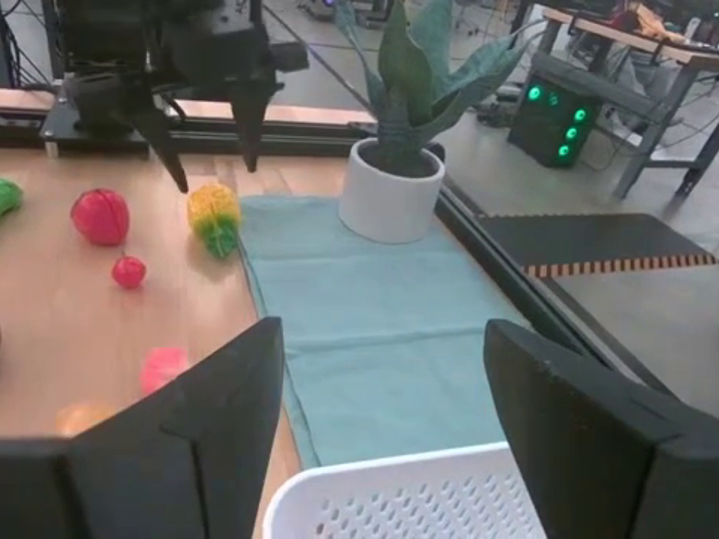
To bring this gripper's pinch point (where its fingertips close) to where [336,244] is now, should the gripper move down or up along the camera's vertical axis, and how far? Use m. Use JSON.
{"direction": "up", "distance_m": 0.042}

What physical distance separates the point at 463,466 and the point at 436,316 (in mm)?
211

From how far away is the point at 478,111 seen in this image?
12.109 ft

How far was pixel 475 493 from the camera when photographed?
0.731ft

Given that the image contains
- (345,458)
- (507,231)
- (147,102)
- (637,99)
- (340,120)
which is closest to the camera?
(345,458)

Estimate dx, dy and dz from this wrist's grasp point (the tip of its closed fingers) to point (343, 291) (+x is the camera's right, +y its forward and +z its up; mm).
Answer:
(-18, 311, -1)

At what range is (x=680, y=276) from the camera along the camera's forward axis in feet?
7.729

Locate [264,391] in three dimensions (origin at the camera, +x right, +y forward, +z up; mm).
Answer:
(-18, 92, -23)

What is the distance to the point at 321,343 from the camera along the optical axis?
1.197 ft

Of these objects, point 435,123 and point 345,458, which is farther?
point 435,123

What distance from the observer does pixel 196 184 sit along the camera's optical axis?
52.1 cm

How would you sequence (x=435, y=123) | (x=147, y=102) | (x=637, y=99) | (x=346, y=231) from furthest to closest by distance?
(x=637, y=99)
(x=346, y=231)
(x=435, y=123)
(x=147, y=102)

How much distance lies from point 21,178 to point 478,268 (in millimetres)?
467

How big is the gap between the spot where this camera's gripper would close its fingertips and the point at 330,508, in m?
0.116

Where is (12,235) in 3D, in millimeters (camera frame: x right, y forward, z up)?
(-295, 393, 29)

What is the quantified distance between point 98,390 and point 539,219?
2508 mm

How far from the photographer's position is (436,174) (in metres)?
0.485

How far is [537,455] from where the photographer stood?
0.085 meters

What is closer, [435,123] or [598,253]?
[435,123]

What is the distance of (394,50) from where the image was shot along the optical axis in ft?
1.294

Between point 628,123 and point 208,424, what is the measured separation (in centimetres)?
354.3

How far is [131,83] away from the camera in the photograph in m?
0.323

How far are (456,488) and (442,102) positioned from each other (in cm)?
33.4

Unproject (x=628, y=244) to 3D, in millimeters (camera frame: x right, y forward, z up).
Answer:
(1335, 2499, 124)

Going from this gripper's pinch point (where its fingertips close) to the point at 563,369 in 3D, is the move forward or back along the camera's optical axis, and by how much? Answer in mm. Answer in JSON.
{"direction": "back", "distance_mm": 30}

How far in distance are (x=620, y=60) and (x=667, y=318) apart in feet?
6.040

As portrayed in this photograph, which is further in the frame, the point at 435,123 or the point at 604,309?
the point at 604,309
